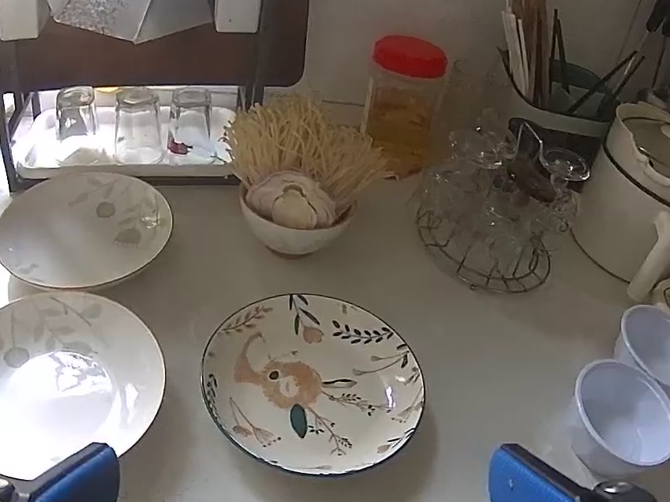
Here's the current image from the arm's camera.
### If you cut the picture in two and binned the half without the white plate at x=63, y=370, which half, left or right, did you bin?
right

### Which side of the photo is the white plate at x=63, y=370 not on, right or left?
right

